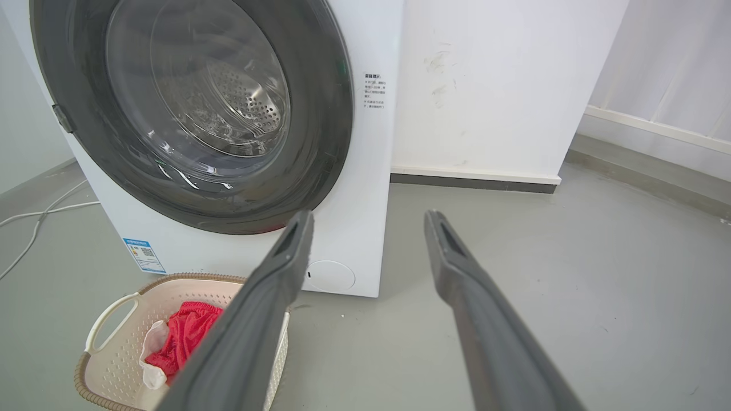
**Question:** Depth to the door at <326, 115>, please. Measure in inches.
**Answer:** around 15.3 inches

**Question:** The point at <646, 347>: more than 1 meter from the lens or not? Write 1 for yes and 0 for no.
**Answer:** 0

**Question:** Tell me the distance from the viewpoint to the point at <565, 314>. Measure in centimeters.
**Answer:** around 68.1 centimeters

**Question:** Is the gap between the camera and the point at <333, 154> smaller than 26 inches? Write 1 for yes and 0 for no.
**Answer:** 1

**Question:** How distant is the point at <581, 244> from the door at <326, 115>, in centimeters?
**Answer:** around 93.6 centimeters

